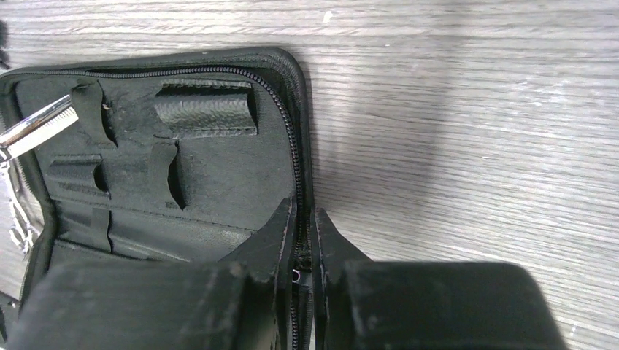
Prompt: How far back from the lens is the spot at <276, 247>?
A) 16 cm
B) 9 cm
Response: B) 9 cm

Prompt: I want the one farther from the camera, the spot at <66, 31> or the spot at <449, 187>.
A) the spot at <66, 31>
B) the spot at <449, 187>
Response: A) the spot at <66, 31>

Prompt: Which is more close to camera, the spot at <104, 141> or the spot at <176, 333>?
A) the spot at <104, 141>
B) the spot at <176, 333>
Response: B) the spot at <176, 333>

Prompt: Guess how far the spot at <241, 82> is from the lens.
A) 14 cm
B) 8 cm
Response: A) 14 cm

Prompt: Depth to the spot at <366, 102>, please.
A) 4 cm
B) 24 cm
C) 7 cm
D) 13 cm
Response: D) 13 cm

